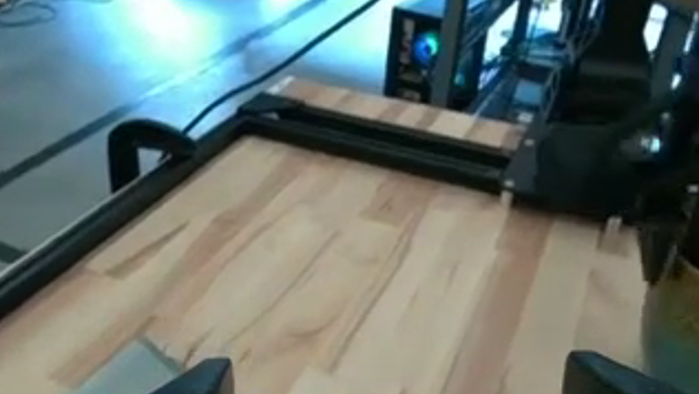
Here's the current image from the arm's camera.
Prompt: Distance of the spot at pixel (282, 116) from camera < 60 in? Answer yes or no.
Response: yes

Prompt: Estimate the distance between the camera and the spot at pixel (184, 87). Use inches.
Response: I'd estimate 132.8 in.

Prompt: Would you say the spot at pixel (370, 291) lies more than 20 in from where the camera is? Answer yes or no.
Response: yes

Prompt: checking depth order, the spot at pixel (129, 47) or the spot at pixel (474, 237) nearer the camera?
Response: The spot at pixel (474, 237) is in front.

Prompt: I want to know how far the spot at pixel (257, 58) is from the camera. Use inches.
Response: It's 148.0 in away.

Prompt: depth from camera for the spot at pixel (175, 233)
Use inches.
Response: About 26.1 in.

